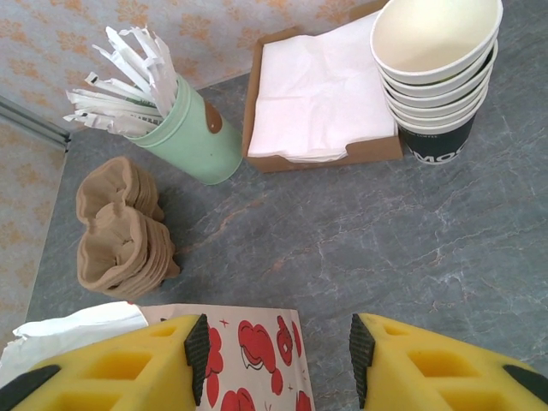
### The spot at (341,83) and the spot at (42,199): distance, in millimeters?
It comes to 741 mm.

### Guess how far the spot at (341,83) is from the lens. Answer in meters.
Approximately 0.444 m.

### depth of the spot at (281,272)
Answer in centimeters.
Around 44.3 cm.

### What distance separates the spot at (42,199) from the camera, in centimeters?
78.4 cm.

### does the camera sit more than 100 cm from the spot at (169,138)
No.

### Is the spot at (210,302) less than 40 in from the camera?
Yes.

